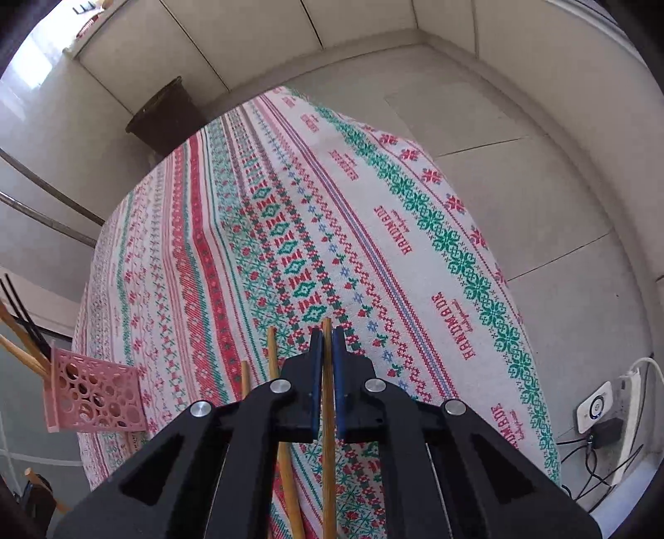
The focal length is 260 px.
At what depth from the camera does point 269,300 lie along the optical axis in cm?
16.8

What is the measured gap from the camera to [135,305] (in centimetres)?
22.3

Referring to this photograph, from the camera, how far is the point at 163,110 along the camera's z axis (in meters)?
0.541

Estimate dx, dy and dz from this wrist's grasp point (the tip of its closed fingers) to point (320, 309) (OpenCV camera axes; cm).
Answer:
(-0.5, -1.5, 2.5)

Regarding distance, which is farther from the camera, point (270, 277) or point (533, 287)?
point (533, 287)

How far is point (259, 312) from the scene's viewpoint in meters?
0.168

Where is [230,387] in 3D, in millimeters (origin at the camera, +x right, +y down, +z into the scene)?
(-66, 78, 154)

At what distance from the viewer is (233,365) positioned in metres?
0.160

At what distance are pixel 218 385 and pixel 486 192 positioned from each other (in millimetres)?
516

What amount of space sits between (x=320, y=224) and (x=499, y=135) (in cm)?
56.9

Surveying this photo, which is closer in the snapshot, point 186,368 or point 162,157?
point 186,368

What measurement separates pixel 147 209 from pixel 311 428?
13.43 inches

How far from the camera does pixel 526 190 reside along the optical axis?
0.380m

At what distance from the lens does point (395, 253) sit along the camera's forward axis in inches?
5.97

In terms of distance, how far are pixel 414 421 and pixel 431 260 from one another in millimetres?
102

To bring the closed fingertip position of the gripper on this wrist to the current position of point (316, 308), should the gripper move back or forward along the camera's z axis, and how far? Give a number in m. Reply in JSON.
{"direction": "forward", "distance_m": 0.026}

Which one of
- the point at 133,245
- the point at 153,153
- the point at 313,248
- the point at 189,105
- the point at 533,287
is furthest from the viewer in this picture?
the point at 153,153

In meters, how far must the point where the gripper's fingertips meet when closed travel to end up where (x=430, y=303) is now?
0.060

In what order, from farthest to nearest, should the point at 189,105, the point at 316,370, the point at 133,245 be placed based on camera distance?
the point at 189,105 → the point at 133,245 → the point at 316,370

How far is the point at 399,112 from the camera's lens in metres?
0.554

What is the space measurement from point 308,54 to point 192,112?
48.8 cm

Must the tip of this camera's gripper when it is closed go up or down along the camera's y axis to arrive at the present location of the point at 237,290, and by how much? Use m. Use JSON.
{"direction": "up", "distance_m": 0.024}

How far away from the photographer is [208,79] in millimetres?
689

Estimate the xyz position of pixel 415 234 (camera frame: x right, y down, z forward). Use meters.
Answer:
(0.054, -0.025, 0.151)

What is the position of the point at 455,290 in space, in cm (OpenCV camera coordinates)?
(7.2, 0.9, 13.1)

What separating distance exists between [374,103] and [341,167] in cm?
58.6
